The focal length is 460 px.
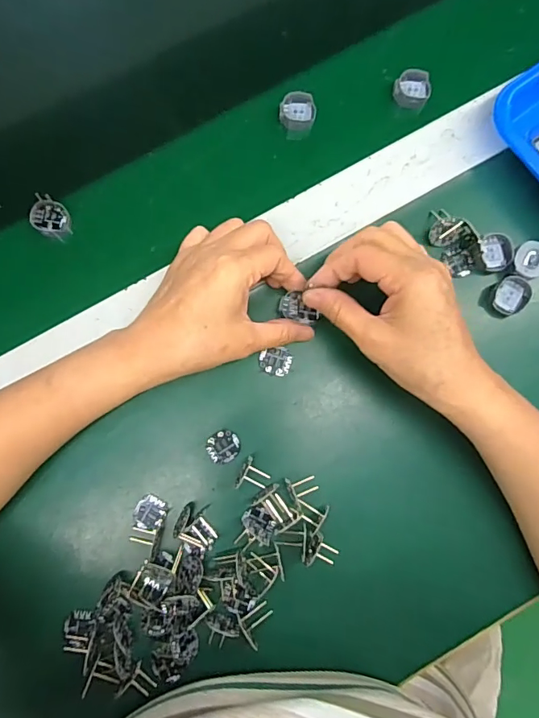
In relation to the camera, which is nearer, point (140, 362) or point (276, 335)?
point (140, 362)

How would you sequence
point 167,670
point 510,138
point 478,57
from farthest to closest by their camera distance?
point 478,57 > point 510,138 > point 167,670

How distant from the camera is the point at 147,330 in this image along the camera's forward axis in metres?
0.290

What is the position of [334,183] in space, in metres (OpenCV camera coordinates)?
(0.051, -0.139, 0.373)

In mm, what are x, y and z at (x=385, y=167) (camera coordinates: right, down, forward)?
(91, -152, 375)

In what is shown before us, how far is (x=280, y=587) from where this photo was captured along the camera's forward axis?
0.331 metres

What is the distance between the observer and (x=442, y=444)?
341 millimetres

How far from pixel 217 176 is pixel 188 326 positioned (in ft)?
0.553

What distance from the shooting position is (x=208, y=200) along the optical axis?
1.287ft

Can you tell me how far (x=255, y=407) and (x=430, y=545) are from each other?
0.159 metres

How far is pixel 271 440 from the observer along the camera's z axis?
0.345 metres

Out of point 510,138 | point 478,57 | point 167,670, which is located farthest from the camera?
point 478,57

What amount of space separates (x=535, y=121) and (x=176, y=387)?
35.5cm

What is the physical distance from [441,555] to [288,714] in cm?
14.7

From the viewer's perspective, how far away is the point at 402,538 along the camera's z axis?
34.2cm

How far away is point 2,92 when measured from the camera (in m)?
0.966

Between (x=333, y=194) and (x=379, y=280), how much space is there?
11.3 centimetres

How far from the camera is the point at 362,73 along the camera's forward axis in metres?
0.394

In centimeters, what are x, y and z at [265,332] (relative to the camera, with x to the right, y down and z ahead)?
(-0.4, -1.9, 32.4)

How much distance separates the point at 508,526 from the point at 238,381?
214mm

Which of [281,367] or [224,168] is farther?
[224,168]

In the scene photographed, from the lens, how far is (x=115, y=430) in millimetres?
333
